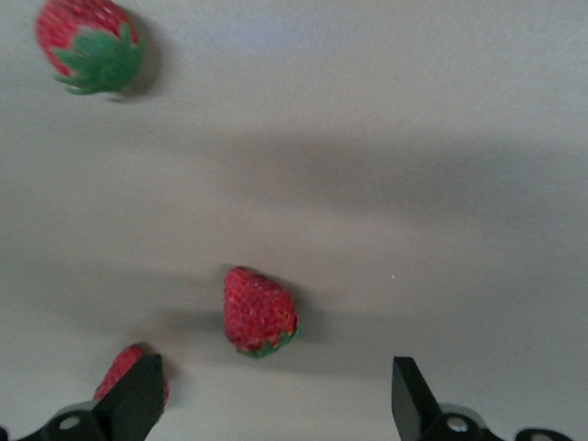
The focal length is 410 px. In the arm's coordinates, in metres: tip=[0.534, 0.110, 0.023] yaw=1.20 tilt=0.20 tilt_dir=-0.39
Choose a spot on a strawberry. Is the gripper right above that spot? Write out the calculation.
Strawberry: at (88, 39)
Where the gripper would land: (282, 351)
Error right in the picture ≈ -0.058 m
Error up in the picture ≈ 0.123 m
Picture right, in the arm's axes = (cos(yaw), sin(yaw)) = (cos(1.20), sin(1.20)) = (0.362, 0.932)
Picture up, in the arm's axes = (-sin(yaw), cos(yaw)) = (-0.932, 0.362)
Move = error right * picture right + error up * picture up = -0.058 * (0.362, 0.932) + 0.123 * (-0.932, 0.362) = (-0.136, -0.010) m
Goal = tip + move = (0.534, 0.110) + (-0.136, -0.010) = (0.398, 0.100) m
Distance to move = sqrt((-0.136)^2 + (-0.010)^2) = 0.136 m
Lined up (within 0.02 m)? 0.136 >= 0.02, so no
